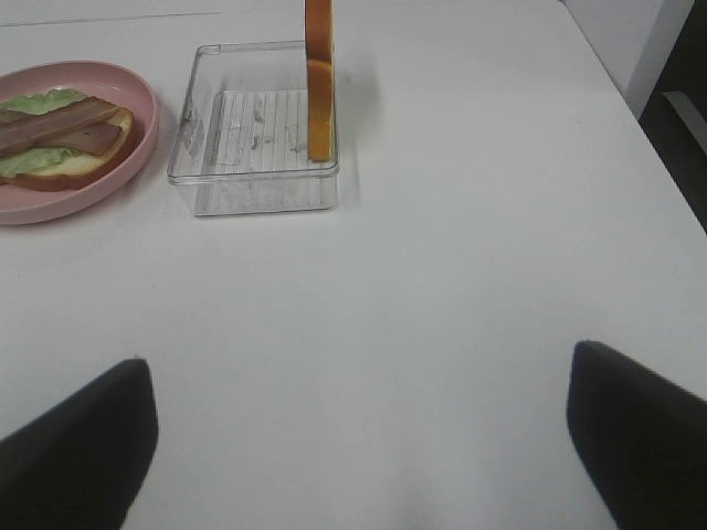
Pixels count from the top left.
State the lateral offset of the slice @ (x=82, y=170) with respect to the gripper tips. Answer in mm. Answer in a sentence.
The lateral shift required before the jaws line up with the slice @ (x=82, y=170) is 218 millimetres to the left.
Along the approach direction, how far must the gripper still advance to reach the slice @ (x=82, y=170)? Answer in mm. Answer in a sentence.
To be level with the slice @ (x=82, y=170), the gripper must still advance 359 millimetres.
